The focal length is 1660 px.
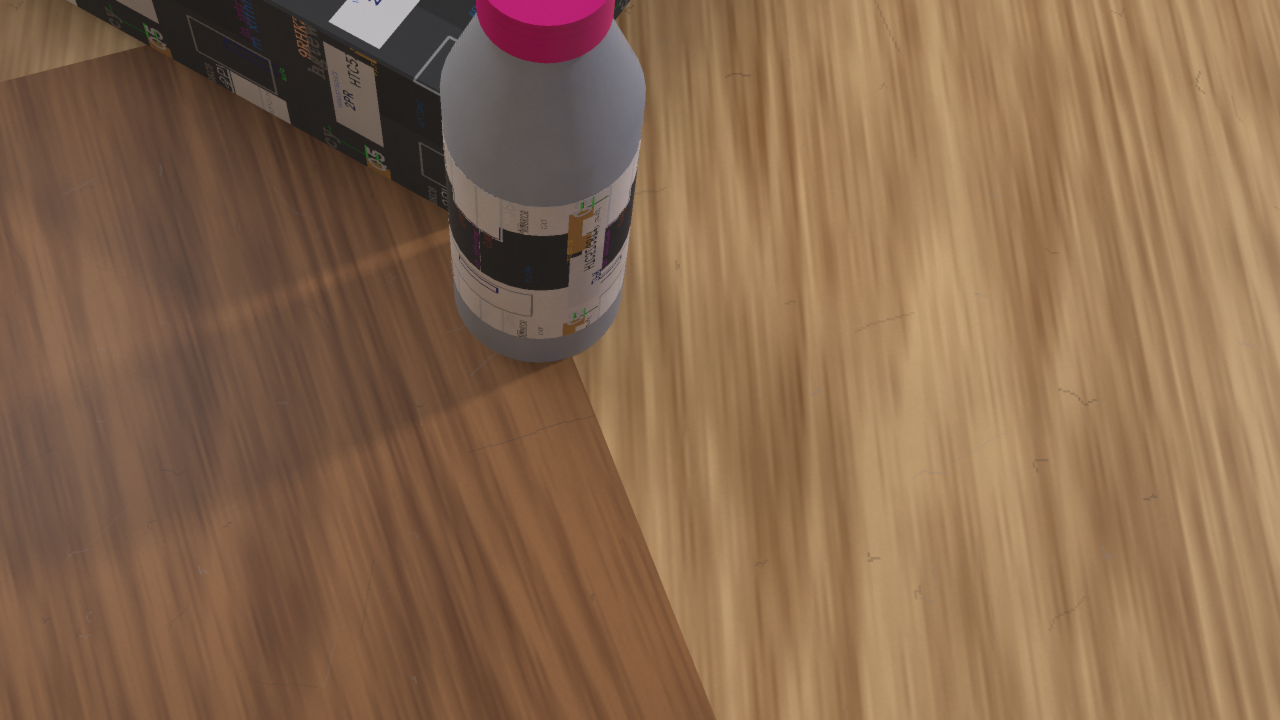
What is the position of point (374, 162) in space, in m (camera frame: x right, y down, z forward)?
(-0.078, -0.058, 0.485)

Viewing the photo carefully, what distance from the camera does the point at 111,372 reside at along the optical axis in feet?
1.497

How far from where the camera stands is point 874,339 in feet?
1.565

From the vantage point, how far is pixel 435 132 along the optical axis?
0.450 metres

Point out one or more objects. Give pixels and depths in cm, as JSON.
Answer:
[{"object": "bottle", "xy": [540, 172], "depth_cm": 37.8}]

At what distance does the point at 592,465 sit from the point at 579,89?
0.411ft

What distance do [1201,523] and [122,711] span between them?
11.47 inches

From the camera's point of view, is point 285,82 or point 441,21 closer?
point 441,21

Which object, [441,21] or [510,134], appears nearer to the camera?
[510,134]

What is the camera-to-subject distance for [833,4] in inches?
20.82

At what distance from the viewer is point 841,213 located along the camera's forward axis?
495mm

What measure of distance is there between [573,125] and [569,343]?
0.101m

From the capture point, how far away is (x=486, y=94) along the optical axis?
1.209 ft

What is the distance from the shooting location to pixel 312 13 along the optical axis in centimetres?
44.0

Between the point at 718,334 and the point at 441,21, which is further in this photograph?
the point at 718,334

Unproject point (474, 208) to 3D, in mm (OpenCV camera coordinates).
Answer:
(-40, -37, 402)

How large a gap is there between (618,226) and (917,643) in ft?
0.444

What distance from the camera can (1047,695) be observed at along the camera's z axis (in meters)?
0.435
